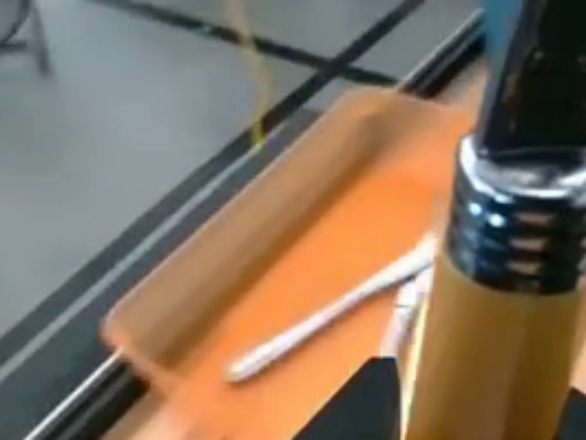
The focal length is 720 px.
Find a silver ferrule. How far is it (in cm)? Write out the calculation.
Location: (536, 202)
Endpoints: (529, 293), (545, 150)
Apparent span = √((545 − 529)² + (293 − 150)²) = 144 px
True span ≈ 1.2 cm
Depth = focal length × true span / apparent span = 720 × 1.2 / 144 = 6.0 cm
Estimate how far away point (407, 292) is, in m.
0.460
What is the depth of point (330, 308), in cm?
45.4
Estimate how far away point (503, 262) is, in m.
0.062
